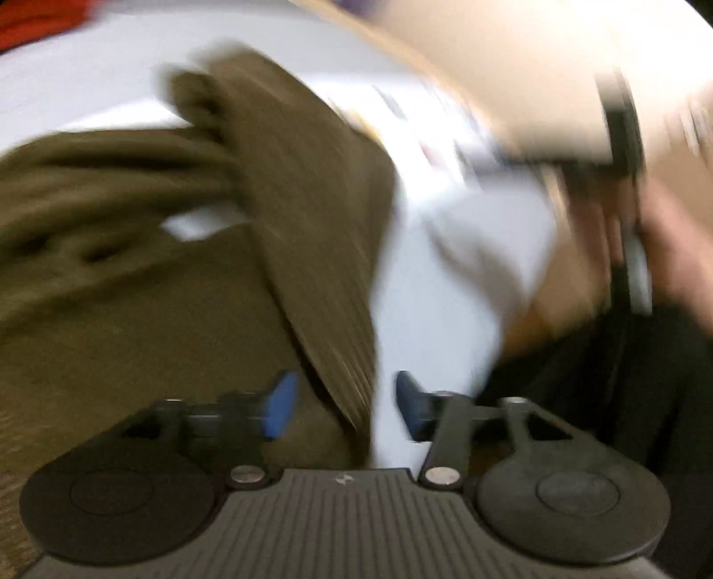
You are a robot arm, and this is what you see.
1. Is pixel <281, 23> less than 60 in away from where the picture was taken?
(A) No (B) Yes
(B)
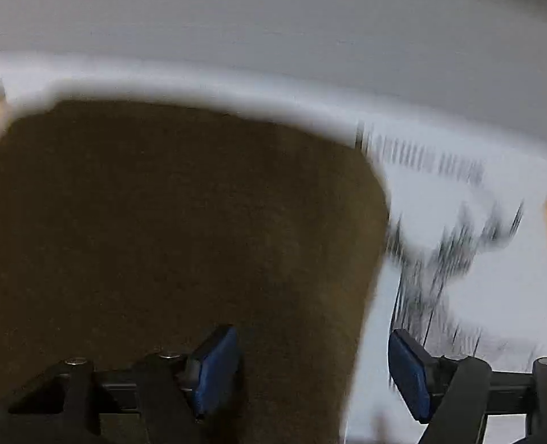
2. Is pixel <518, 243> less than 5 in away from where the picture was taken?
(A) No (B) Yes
(A)
